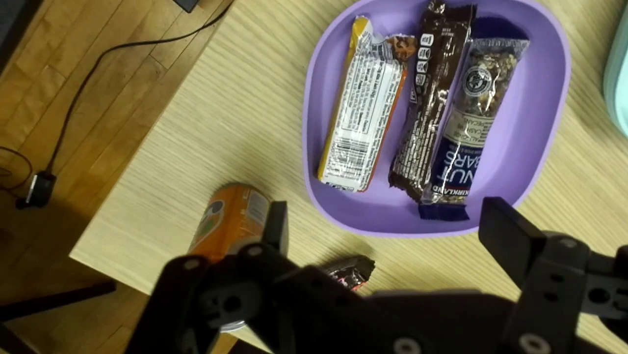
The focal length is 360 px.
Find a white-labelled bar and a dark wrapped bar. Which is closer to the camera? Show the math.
White-labelled bar: pixel (360, 118), depth ≈ 25.1 cm
Dark wrapped bar: pixel (348, 271), depth ≈ 31.8 cm
Compare the depths: 25.1 < 31.8
Closer to the camera: white-labelled bar
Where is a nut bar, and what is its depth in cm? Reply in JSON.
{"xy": [471, 122], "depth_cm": 25.9}
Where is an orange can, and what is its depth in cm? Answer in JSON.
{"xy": [229, 221], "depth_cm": 24.8}
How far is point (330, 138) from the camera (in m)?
0.260
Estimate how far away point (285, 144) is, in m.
0.289
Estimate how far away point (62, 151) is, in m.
1.053
